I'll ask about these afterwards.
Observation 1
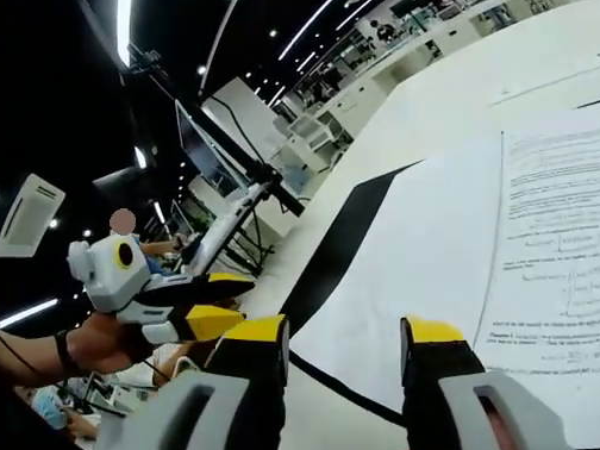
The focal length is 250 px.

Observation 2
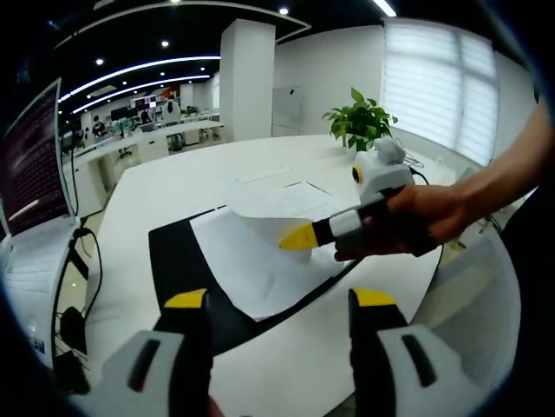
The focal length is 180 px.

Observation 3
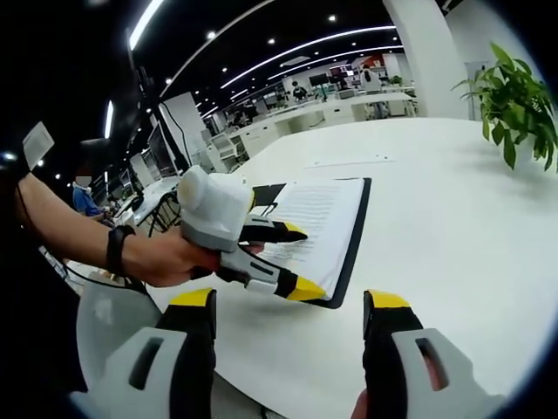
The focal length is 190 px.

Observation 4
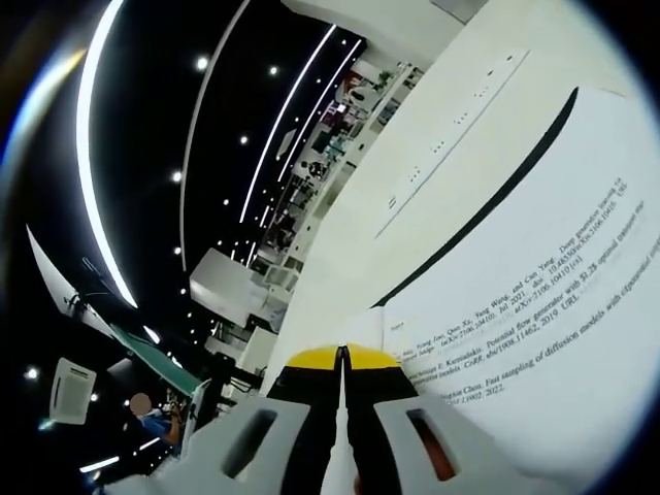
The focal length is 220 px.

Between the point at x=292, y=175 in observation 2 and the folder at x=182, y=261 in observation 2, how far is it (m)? 0.478
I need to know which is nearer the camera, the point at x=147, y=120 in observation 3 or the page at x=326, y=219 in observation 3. page at x=326, y=219 in observation 3
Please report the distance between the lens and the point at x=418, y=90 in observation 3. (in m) 1.693
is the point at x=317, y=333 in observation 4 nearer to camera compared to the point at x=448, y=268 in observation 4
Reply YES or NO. NO
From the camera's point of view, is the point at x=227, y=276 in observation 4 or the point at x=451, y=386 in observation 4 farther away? point at x=227, y=276 in observation 4
